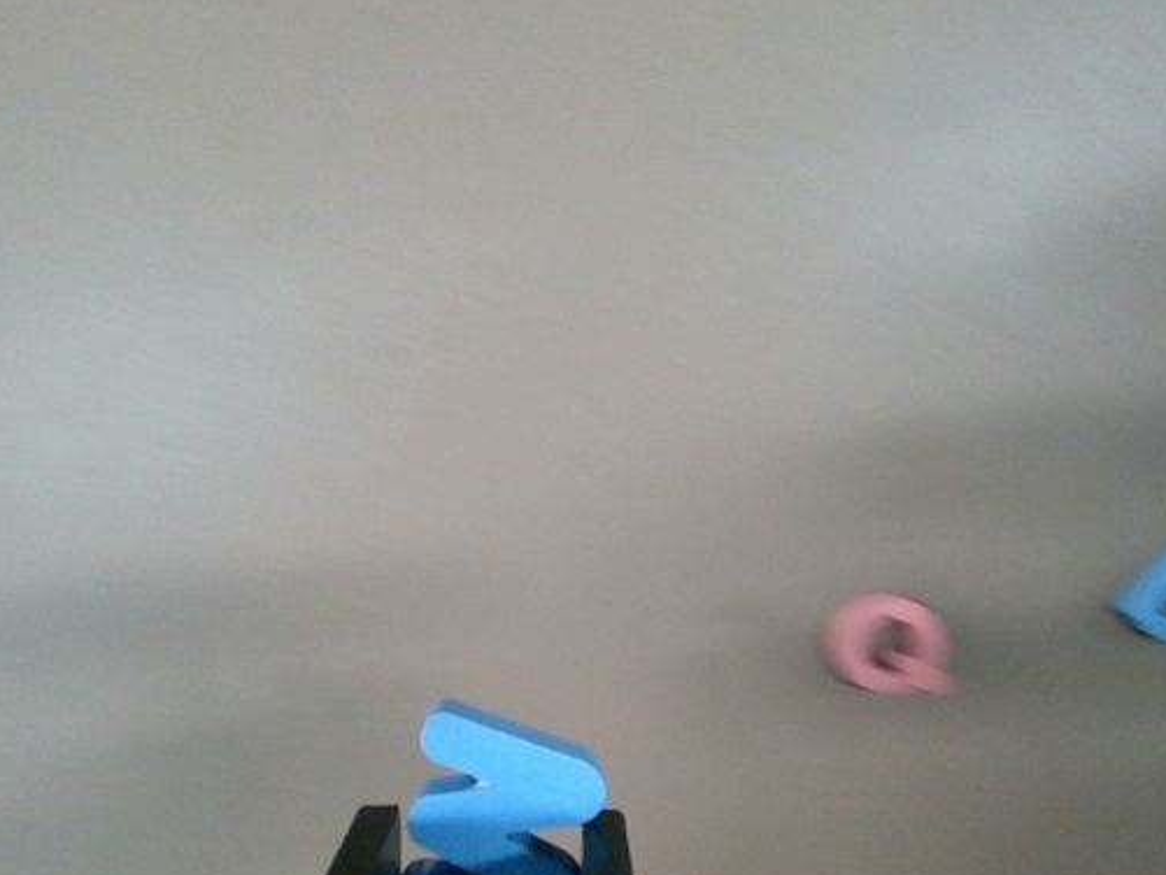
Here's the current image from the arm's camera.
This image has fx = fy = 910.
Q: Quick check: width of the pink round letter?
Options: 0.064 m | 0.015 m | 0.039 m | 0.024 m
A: 0.039 m
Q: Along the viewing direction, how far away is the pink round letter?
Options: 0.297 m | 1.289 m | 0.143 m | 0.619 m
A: 0.297 m
